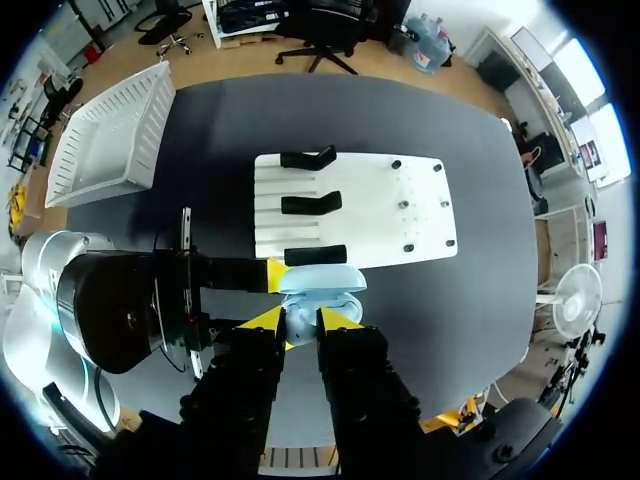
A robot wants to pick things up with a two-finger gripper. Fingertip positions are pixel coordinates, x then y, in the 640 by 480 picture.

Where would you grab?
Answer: [[308, 191], [311, 225]]

